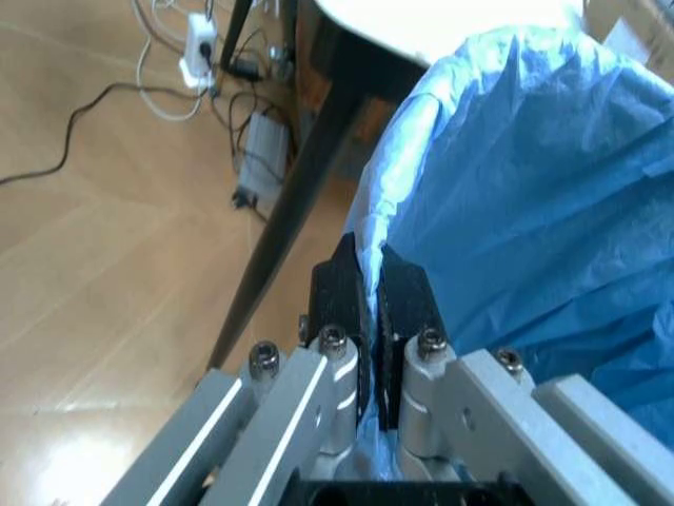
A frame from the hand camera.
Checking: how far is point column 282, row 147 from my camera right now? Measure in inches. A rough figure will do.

46 inches from the camera.

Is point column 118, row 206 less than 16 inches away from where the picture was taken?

nope

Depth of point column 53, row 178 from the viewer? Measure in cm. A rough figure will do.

Maybe 84 centimeters.

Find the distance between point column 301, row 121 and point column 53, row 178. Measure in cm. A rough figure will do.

About 73 centimeters, straight-line.

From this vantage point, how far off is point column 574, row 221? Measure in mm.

The depth is 201 millimeters.

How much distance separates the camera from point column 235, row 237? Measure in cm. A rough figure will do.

About 100 centimeters.

